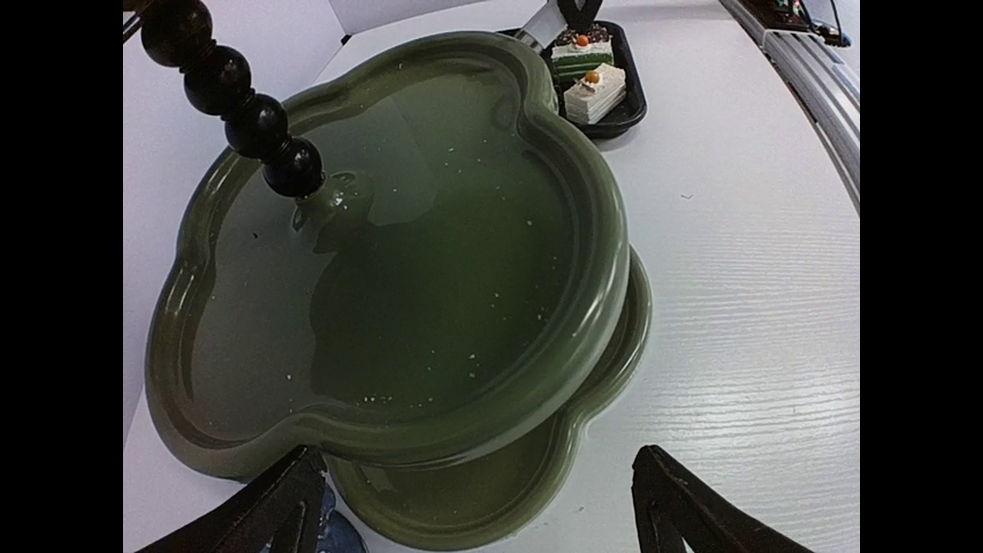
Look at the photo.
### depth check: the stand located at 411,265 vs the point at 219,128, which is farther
It's the point at 219,128.

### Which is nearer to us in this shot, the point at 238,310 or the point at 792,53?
It looks like the point at 238,310 is nearer.

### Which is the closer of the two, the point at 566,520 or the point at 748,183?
That would be the point at 566,520.

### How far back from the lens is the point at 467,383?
It's 4.0 inches away.

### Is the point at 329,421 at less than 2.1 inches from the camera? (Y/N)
N

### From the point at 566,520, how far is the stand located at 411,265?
Just about 6.4 inches.

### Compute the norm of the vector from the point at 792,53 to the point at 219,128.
Approximately 30.5 inches.

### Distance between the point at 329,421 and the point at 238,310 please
Looks like 3.3 inches.

